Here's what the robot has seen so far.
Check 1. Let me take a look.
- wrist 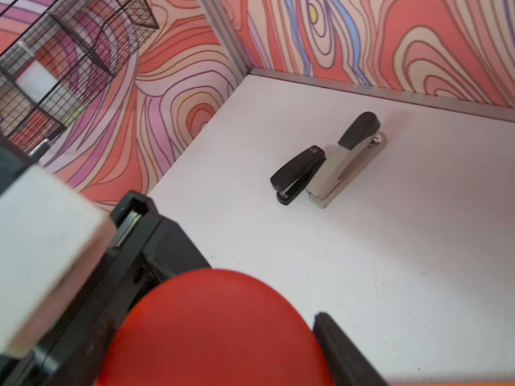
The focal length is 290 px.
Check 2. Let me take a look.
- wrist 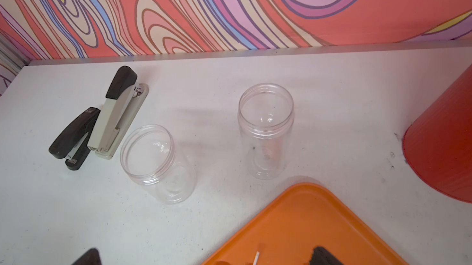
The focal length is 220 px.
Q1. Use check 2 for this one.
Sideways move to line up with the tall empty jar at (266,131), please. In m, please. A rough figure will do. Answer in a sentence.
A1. The lateral shift required before the jaws line up with the tall empty jar at (266,131) is 0.06m right.

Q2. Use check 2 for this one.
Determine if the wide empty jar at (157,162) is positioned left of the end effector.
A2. Yes

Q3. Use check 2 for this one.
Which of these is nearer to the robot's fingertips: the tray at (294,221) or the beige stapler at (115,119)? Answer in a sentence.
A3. Of the tray at (294,221) and the beige stapler at (115,119), the one the claw is nearest to is the tray.

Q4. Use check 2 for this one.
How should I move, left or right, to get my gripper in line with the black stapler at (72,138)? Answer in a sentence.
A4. To reach the black stapler at (72,138), the hand has to go left.

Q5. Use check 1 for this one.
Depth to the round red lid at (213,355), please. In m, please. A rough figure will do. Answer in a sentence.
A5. The distance from the camera to the round red lid at (213,355) is 0.08m.

